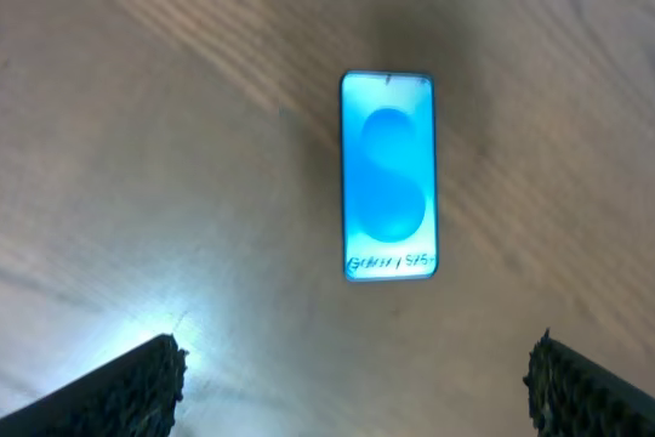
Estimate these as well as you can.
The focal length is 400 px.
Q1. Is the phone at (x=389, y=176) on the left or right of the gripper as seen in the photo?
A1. Right.

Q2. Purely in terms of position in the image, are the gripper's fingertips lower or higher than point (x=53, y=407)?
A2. Higher.

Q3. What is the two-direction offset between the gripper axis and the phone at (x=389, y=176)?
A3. Right by 2.3 cm, down by 3.2 cm.

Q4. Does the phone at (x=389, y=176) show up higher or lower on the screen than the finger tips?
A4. Higher.

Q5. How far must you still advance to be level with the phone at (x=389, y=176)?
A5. 21.4 cm.

